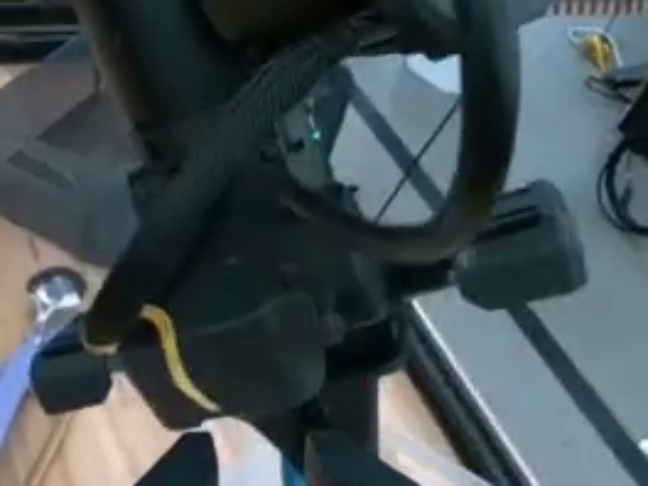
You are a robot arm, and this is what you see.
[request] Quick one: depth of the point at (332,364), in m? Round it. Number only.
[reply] 0.25
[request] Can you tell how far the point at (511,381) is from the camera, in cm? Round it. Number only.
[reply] 169
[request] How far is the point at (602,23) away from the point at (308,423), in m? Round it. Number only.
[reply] 3.12
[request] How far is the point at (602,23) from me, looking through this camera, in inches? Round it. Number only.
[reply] 122
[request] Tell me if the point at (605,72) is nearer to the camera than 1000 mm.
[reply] No
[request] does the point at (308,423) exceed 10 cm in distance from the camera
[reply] Yes
